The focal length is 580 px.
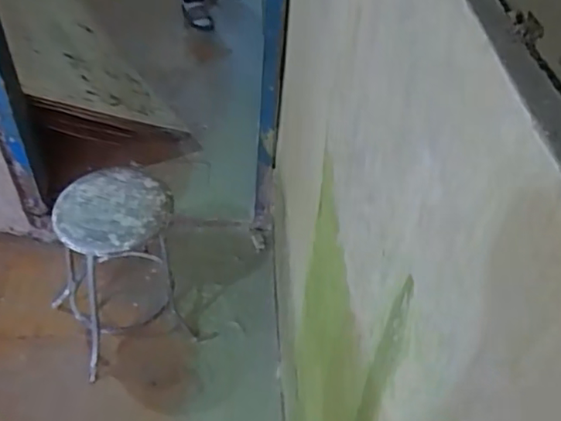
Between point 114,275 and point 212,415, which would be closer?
point 212,415

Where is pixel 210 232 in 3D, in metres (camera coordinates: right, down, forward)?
(-0.237, 0.075, 1.985)

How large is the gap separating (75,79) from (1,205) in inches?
20.89

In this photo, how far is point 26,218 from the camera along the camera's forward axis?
1.902 meters

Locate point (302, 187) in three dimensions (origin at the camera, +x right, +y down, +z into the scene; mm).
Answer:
(70, -71, 1787)

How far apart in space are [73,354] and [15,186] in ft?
1.770

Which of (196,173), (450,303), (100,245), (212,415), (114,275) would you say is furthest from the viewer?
(196,173)

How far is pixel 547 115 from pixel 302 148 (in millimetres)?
1433

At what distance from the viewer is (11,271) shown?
1.867 m

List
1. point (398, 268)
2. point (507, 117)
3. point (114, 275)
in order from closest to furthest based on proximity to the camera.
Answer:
point (507, 117) → point (398, 268) → point (114, 275)

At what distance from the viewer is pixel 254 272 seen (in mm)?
1833

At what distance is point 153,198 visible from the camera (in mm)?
1450

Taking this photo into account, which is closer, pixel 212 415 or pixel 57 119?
pixel 212 415

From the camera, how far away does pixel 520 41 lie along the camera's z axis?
0.990 ft

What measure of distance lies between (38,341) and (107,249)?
0.571 m

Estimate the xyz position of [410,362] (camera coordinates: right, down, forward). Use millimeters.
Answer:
(100, 117, 441)

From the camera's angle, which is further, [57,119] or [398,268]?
[57,119]

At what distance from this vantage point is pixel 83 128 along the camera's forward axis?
1.936 m

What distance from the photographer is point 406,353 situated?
451mm

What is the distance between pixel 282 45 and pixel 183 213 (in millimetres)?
724

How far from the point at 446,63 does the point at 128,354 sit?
1.508m

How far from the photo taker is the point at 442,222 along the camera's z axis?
37.0 centimetres

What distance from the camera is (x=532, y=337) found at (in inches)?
10.09
